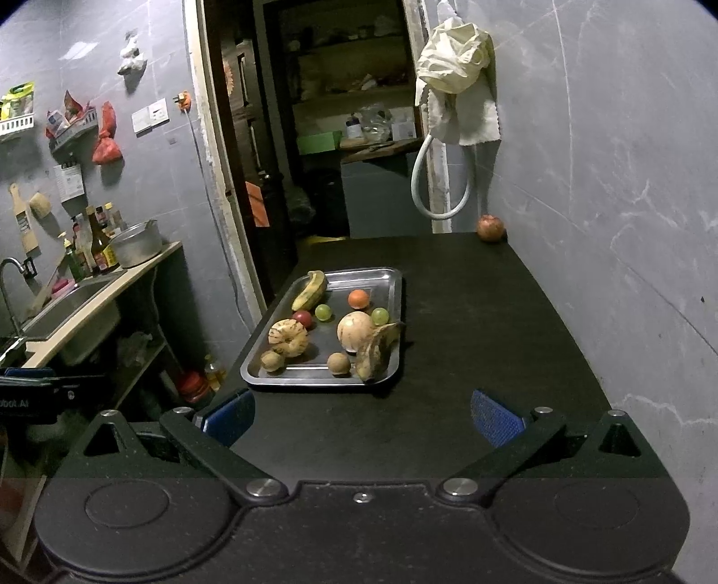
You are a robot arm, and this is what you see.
I'm curious how wide the tan fruit at (287, 335) is. Reply in plain English. Best guess: 5.5 cm.
Tell me the distance between the metal tray at (308, 369) and the banana at (372, 353). Reply in plain English. Roughly 10.6 cm.
How far away from the viewer does the banana at (372, 353) sit? Reply in plain English. I'd estimate 37.8 cm.
